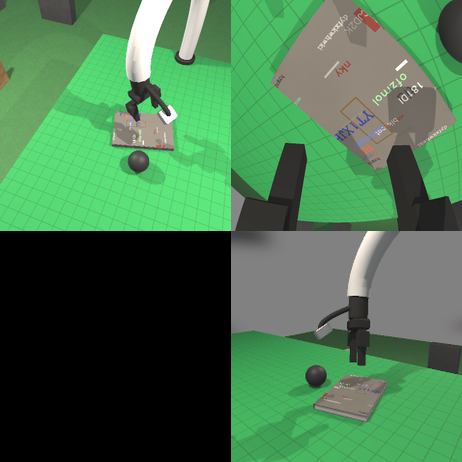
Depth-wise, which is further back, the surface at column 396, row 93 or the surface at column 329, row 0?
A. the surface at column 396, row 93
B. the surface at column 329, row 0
A

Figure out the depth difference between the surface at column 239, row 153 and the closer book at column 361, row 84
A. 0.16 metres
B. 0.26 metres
A

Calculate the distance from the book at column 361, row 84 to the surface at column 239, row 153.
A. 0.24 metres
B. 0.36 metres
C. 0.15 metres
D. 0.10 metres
B

